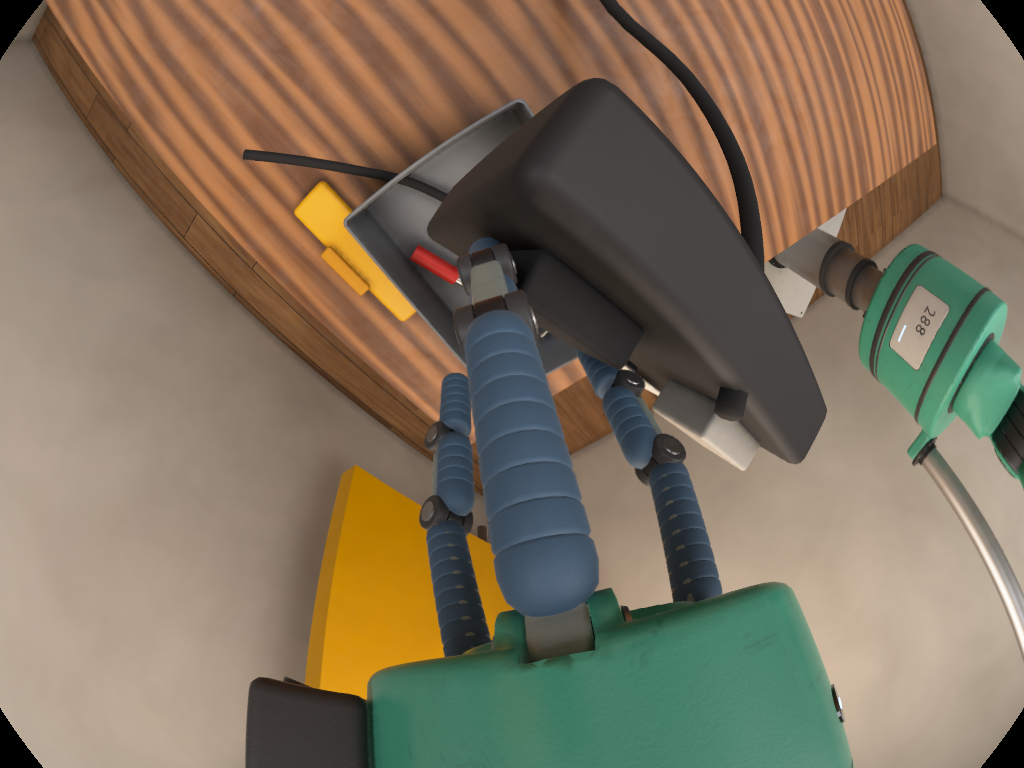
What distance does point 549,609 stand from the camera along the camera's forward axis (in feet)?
0.14

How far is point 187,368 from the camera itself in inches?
32.02

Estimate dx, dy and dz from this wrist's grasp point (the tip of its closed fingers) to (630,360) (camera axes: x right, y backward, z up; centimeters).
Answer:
(9.2, -10.0, -0.1)

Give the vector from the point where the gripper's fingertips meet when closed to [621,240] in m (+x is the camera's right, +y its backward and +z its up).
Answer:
(0.031, 0.076, 0.023)

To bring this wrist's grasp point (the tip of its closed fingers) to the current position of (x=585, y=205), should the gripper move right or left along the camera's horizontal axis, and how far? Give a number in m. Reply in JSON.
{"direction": "right", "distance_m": 0.019}

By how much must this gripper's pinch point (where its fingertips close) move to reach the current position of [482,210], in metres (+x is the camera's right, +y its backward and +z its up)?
(-0.012, 0.050, 0.045)

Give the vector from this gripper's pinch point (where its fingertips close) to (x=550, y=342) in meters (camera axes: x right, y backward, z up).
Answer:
(0.053, -0.336, 0.039)

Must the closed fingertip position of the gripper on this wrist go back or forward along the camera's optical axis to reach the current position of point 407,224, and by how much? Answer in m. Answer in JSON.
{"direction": "forward", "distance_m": 0.237}

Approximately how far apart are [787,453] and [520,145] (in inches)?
9.55

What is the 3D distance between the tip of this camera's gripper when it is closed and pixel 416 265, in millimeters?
328

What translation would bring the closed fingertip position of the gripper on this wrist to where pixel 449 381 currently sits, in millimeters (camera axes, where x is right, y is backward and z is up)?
(-34, -15, -18)

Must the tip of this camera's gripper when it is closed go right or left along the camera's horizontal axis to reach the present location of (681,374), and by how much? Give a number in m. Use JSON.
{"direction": "right", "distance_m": 0.097}

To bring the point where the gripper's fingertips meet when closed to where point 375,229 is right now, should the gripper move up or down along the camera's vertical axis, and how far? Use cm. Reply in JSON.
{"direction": "up", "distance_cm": 16.5}

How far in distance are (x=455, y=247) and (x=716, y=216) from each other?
0.18 metres

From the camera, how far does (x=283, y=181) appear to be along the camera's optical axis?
35.1 cm

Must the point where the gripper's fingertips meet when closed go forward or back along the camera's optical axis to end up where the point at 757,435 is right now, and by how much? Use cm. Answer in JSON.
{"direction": "forward", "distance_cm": 3.1}

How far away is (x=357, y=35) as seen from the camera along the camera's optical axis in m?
0.26

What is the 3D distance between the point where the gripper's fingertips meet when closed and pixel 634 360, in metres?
0.13

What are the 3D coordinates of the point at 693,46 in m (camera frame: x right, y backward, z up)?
(0.233, -0.283, 0.434)

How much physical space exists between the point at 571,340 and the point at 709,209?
7.9 cm
